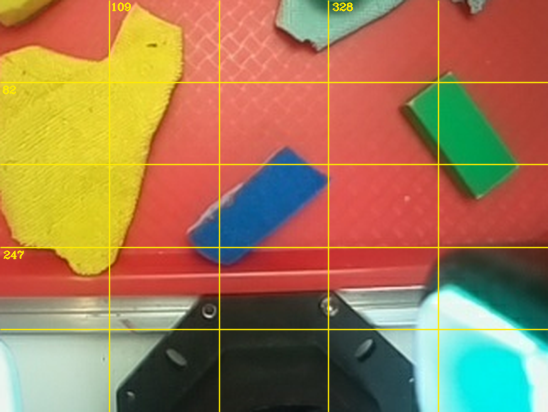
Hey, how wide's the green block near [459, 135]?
0.032 m.

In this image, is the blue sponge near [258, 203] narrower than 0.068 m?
Yes.

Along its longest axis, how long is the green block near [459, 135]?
0.062 m.

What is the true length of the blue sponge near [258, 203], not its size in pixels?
0.070 m.

